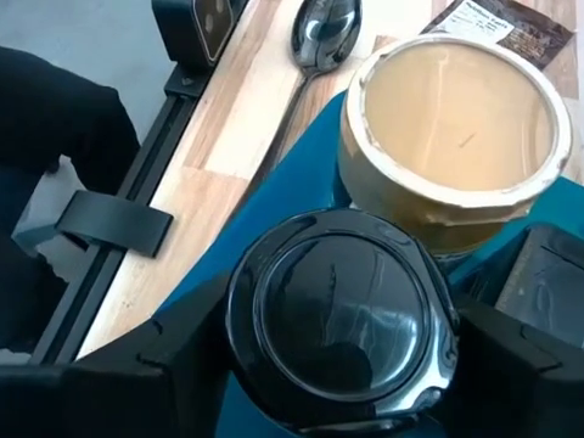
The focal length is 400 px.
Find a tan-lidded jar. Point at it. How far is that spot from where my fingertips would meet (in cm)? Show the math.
Where the fingertips would meet: pixel (324, 288), depth ≈ 10.9 cm
Tan-lidded jar: pixel (455, 147), depth ≈ 9.9 cm
Forward = object depth - fingertip depth = 9.9 - 10.9 = -1.0 cm
Right of the fingertips ≈ 3.2 cm
Down from the fingertips ≈ -3.7 cm
Total distance = √(forward² + right² + down²) = √((-1.0)² + 3.2² + (-3.7)²) = 5.0 cm
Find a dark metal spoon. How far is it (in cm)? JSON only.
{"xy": [326, 26], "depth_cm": 24.9}
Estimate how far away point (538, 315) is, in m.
0.108
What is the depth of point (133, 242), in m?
0.202
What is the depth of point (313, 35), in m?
0.250
